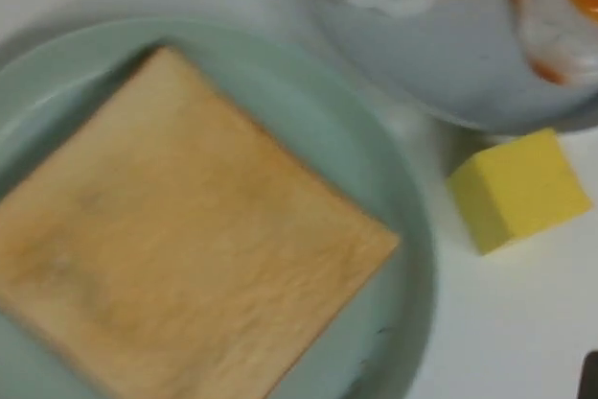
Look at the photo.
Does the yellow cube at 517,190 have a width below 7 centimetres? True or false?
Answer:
True
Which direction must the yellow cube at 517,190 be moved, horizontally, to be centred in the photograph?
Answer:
Left
